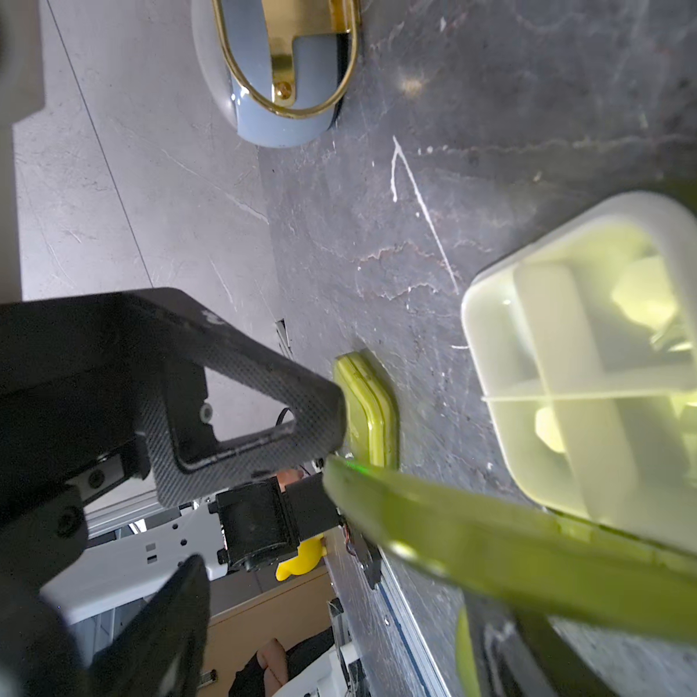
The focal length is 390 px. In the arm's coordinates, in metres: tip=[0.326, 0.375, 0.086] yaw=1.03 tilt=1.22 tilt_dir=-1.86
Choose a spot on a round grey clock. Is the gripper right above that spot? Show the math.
Round grey clock: pixel (290, 73)
Where the gripper would land: (586, 470)
Gap right in the image ≈ -0.165 m
Gap up in the image ≈ 0.076 m
Image right, in the arm's axes = (cos(yaw), sin(yaw)) = (cos(1.03), sin(1.03)) = (0.515, 0.857)
Image up, in the arm's axes = (-sin(yaw), cos(yaw)) = (-0.857, 0.515)
Move = gap right · image right + gap up · image up = -0.165 · (0.515, 0.857) + 0.076 · (-0.857, 0.515) = (-0.150, -0.102) m
New position = tip + move = (0.326, 0.375) + (-0.150, -0.102) = (0.176, 0.273) m
Distance to move = √((-0.150)² + (-0.102)²) = 0.181 m
Lined up (within 0.02 m)? 0.181 ≥ 0.02, so no
